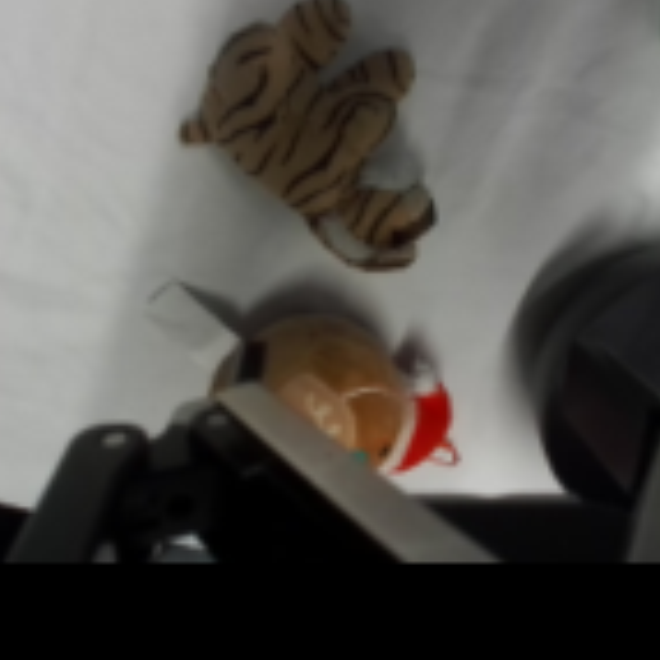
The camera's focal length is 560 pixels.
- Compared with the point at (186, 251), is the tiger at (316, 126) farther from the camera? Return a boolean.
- false
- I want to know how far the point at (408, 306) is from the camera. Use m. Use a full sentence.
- The estimated depth of the point at (408, 306) from the camera is 0.348 metres.
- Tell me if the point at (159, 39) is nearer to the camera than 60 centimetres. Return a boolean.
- true
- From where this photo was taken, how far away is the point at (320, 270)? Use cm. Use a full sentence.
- The range from the camera to the point at (320, 270) is 33.3 centimetres.
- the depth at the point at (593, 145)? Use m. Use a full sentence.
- The z-distance from the camera to the point at (593, 145) is 0.314 metres.
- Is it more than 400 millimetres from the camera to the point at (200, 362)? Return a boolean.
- false
